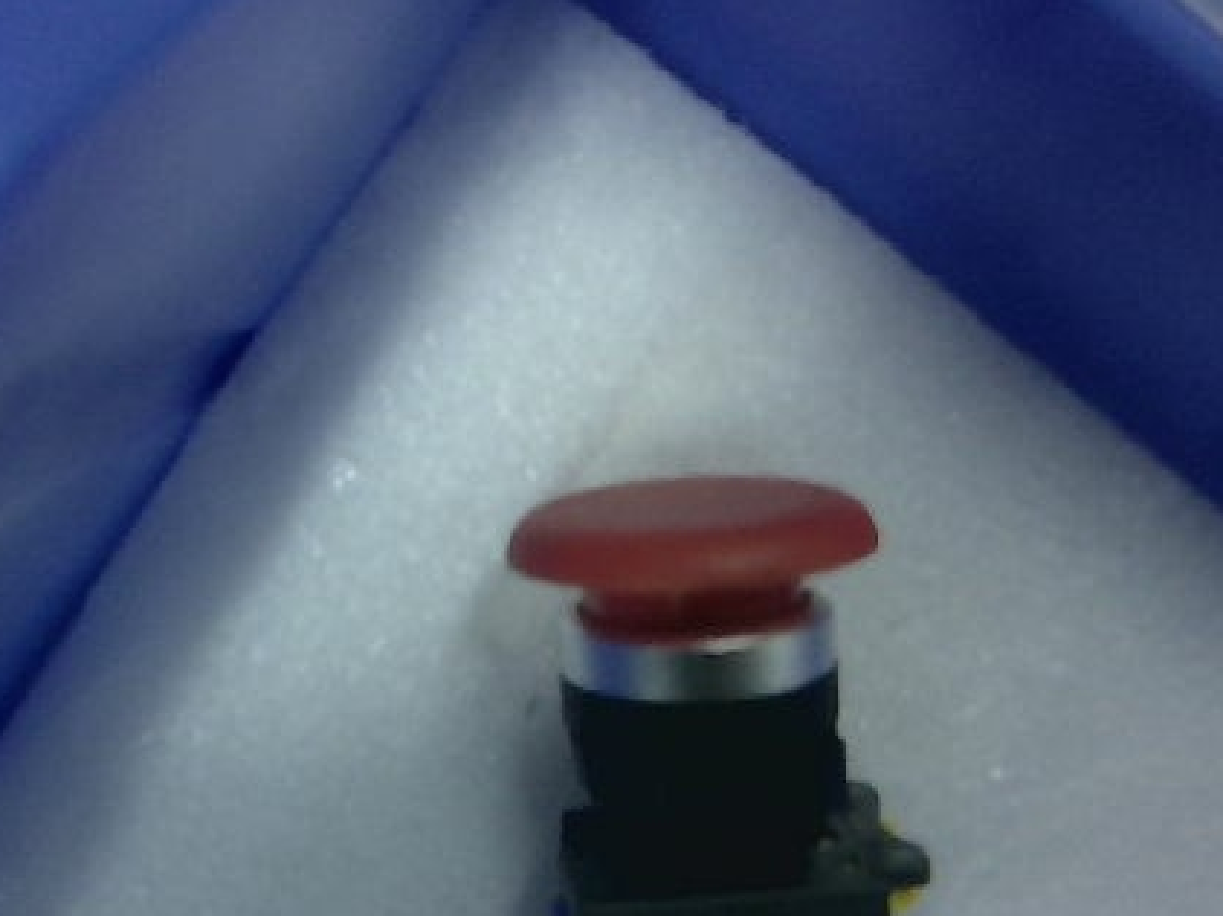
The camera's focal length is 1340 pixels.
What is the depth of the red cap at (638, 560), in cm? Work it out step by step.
Real size ≈ 3.4 cm
Endpoints: (511, 560), (856, 560)
Size in pixels = 856 − 511 = 345 px
Distance = focal length × real size ÷ size in pixels = 1340 × 3.4 ÷ 345 = 13.2 cm
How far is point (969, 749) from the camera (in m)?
0.167
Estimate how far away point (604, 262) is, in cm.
15.6
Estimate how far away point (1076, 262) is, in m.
0.145
